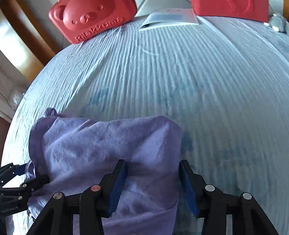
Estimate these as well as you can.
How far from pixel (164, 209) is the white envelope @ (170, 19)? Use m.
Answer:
0.407 m
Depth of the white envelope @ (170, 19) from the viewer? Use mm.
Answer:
289 mm
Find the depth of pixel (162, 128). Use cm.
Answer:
10.9 cm
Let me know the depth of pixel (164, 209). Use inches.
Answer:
3.3 in
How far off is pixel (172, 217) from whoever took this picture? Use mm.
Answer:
83 mm
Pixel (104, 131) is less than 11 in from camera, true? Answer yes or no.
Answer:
yes
